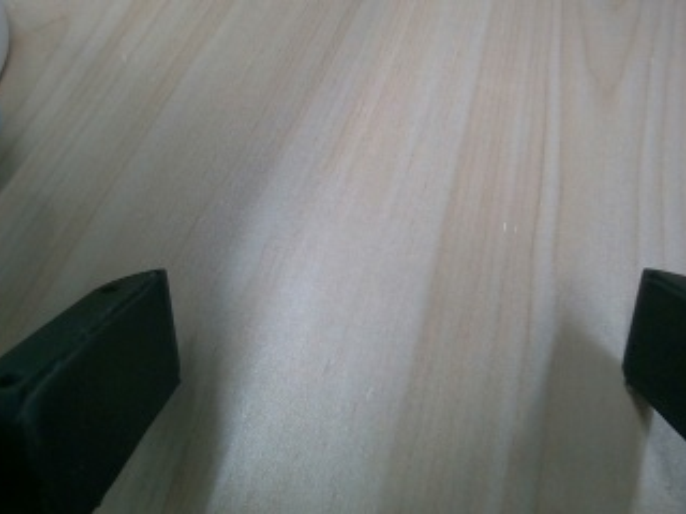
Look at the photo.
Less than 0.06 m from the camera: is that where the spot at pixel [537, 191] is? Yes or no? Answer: no
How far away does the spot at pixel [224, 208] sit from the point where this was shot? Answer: around 0.114 m
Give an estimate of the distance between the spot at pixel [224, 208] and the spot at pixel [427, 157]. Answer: around 0.053 m
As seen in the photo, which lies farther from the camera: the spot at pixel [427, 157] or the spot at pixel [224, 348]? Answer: the spot at pixel [427, 157]
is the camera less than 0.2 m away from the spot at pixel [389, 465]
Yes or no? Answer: yes
